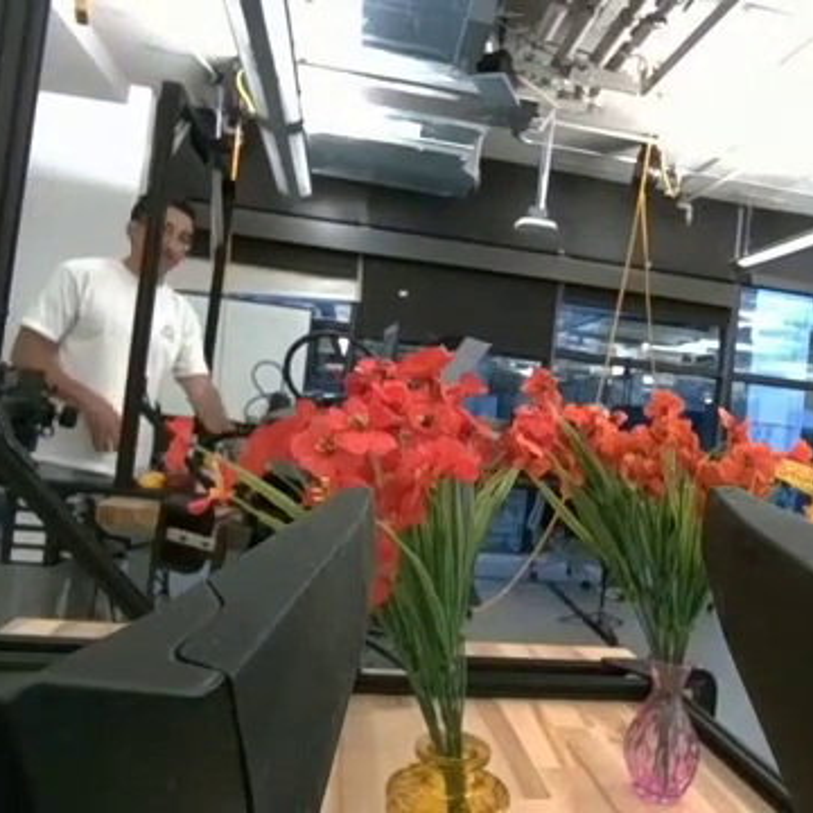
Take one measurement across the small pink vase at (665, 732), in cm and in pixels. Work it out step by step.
Real size ≈ 5.4 cm
Opposite edges: (626, 732), (694, 732)
Apparent size = 694 − 626 = 68 px
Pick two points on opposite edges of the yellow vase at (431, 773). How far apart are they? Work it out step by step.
Real size ≈ 5.7 cm
Opposite edges: (394, 773), (491, 773)
Apparent size = 491 − 394 = 97 px
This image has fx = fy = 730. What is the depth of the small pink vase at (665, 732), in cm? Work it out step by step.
Depth = focal length × real size / apparent size = 730 × 5.4 / 68 = 58.0 cm
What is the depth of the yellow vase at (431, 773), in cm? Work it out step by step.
Depth = focal length × real size / apparent size = 730 × 5.7 / 97 = 42.9 cm
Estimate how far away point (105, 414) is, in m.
1.916
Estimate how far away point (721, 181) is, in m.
4.415
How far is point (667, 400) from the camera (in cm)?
64.5
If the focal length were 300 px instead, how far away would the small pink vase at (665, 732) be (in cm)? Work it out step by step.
Depth = focal length × real size / apparent size = 300 × 5.4 / 68 = 23.8 cm
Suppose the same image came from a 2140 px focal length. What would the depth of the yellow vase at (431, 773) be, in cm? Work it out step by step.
Depth = focal length × real size / apparent size = 2140 × 5.7 / 97 = 125.8 cm
